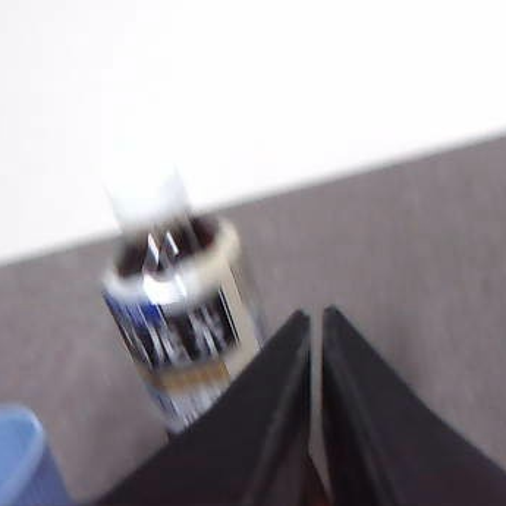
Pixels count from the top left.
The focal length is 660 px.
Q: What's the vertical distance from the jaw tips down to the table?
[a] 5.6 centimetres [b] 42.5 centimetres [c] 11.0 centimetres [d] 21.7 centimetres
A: d
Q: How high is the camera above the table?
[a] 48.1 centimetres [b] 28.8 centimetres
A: b
